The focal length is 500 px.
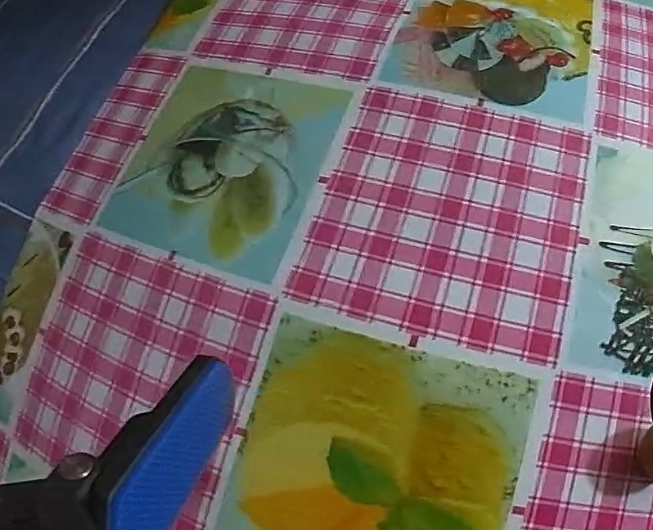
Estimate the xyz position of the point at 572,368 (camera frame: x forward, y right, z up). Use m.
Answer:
(0.187, 0.099, -0.045)

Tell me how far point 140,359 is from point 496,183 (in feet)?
0.614

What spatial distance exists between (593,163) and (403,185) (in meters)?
0.096

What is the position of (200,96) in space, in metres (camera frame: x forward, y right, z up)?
(0.277, -0.077, 0.095)

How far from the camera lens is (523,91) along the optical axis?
9.39 inches

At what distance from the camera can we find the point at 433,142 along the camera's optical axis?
237 millimetres

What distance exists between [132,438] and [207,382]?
2.4cm

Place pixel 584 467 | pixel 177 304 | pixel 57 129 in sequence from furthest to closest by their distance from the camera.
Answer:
pixel 57 129, pixel 177 304, pixel 584 467

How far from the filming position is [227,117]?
0.266 m

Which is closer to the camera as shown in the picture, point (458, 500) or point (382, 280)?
point (458, 500)

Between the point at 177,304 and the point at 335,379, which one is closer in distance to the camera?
the point at 335,379

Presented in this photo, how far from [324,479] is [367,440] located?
2.4 cm

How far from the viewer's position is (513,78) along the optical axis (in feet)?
0.794

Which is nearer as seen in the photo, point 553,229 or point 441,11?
point 553,229

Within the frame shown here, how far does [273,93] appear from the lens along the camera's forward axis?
266 millimetres

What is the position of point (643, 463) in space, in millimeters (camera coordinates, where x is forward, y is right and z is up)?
(161, 121, -84)

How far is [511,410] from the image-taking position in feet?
0.612

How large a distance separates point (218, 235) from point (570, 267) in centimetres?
16.4

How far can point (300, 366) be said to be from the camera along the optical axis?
20.9 centimetres

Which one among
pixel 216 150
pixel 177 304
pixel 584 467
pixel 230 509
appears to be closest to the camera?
pixel 584 467

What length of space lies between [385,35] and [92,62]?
8.25 inches

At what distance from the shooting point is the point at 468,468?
0.182 m

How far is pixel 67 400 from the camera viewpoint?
0.729ft
